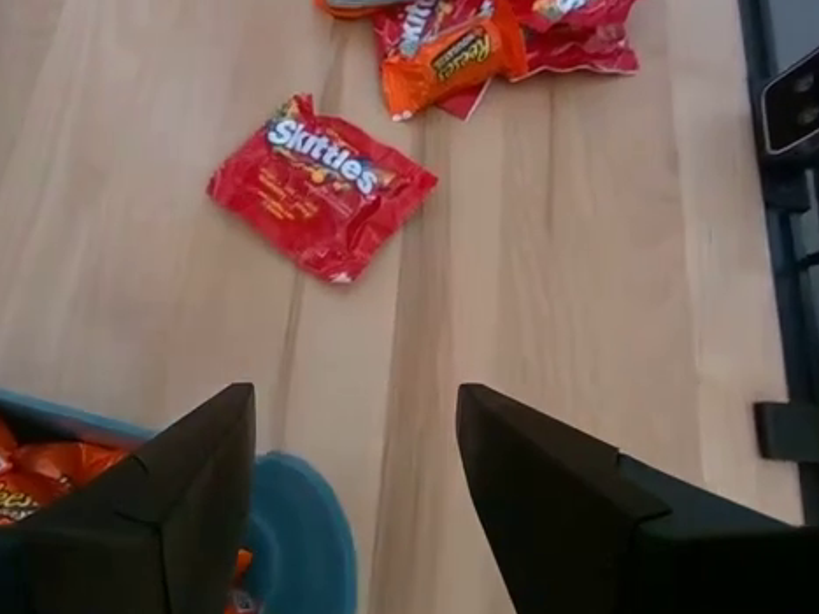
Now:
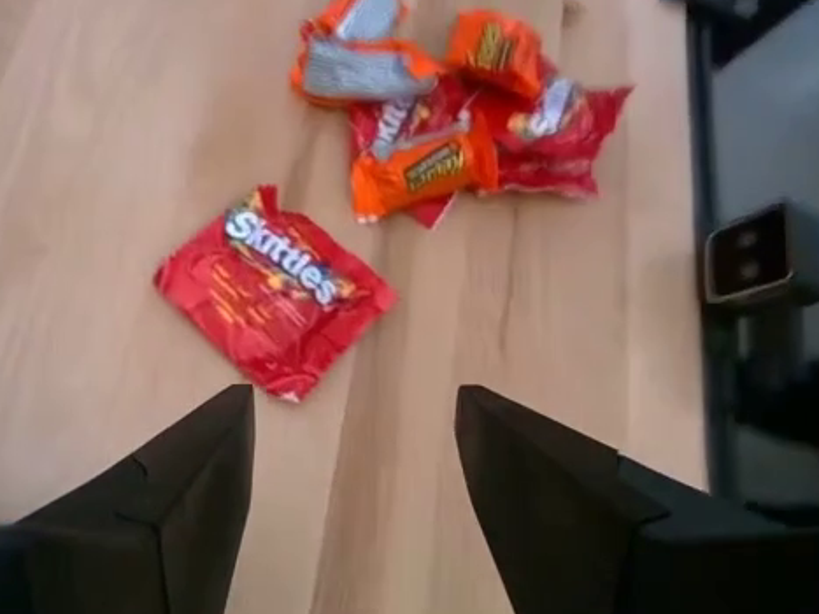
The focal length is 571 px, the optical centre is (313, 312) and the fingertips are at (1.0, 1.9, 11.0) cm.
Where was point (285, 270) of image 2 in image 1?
[326, 165]
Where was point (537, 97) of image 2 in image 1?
out of view
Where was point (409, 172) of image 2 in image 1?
[436, 63]
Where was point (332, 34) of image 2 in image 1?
out of view
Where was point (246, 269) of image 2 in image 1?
[290, 169]
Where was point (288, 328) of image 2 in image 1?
[335, 218]
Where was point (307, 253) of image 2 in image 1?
[346, 149]
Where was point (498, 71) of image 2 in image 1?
out of view
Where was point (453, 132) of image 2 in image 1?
[476, 19]
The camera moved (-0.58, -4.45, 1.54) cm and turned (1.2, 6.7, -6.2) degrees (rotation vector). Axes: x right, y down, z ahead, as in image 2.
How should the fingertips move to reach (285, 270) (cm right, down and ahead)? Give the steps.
In image 1: (326, 165)
Lens distortion: small
Corrected for the turn = (326, 165) rotated by (-1.2, -6.7, 6.2) degrees = (274, 176)
Shift in y = 176 − 270 = -94 px
Pixels from centre = 176 − 312 = -136 px
Depth = (focal length × move down − pixels from centre × move ahead) ÷ shift = (571 × (-4.45) − (-136) × 1.54) ÷ (-94) = (-2540.95 − (-209.44)) ÷ (-94) = -2331.51 ÷ (-94) = 24.8 cm
Right of the camera = (x − centre x) × depth ÷ focal length = (285 − 313) × 24.8 ÷ 571 = -1.2 cm
Down from the camera = (y − centre y) × depth ÷ focal length = (270 − 312) × 24.8 ÷ 571 = -1.8 cm
From the fingertips = (right, down, depth) − fingertips = (-1.2, -1.8, 24.8) − (1.0, 1.9, 11.0) = (-2.2, -3.7, 13.8) cm
Between the fingers? no
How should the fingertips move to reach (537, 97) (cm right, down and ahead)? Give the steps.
In image 1: out of view, so can't triangulate
Depth ≈ 30.0 cm
Right of the camera ≈ 11.9 cm
Down from the camera ≈ -11.4 cm
From the fingertips = (right, down, depth) − fingertips = (11.9, -11.4, 30.0) − (1.0, 1.9, 11.0) = (10.9, -13.3, 19.0) cm
Between the fingers? no
